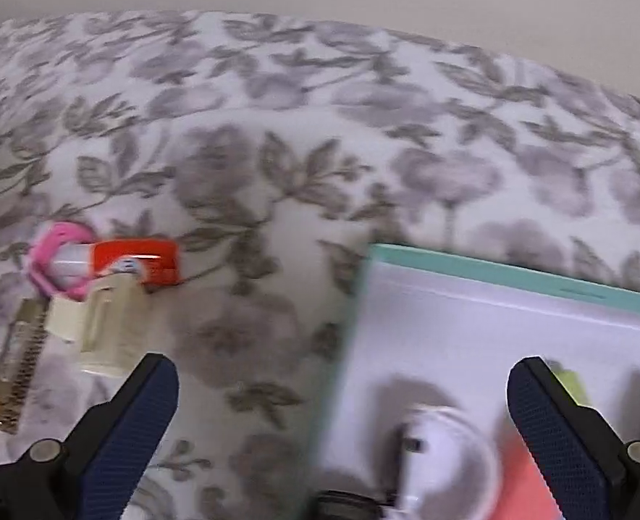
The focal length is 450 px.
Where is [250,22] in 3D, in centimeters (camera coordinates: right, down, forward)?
(-7.0, -23.3, 39.2)

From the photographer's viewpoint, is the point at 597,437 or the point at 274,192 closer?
the point at 597,437

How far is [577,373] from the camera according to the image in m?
0.191

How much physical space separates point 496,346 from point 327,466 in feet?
0.337

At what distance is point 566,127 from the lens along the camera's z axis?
294 millimetres

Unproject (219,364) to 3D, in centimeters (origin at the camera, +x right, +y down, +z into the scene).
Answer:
(-5.2, 5.4, 22.3)

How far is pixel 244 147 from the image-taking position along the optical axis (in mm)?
301

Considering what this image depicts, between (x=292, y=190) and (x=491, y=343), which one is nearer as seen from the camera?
(x=491, y=343)

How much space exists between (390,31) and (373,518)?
378 millimetres

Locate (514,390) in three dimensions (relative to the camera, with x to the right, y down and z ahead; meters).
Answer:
(0.048, 0.033, 0.101)

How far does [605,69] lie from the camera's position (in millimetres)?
325

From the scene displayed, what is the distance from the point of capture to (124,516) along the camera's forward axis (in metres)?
0.182

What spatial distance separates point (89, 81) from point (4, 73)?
17.7 cm

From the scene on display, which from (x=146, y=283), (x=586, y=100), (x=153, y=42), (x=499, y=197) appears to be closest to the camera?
(x=146, y=283)

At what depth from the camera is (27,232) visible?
27.9 centimetres

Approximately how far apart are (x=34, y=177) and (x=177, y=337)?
205 millimetres

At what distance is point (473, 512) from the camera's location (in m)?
0.159

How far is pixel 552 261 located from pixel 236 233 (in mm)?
189

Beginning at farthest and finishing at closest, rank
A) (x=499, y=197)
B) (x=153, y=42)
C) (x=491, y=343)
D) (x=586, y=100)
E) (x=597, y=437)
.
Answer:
1. (x=153, y=42)
2. (x=586, y=100)
3. (x=499, y=197)
4. (x=491, y=343)
5. (x=597, y=437)

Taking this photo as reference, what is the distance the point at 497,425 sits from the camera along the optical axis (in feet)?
0.633

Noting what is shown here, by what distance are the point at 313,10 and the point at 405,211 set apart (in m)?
0.254

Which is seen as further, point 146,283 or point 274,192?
point 274,192

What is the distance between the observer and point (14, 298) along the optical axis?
0.822 ft
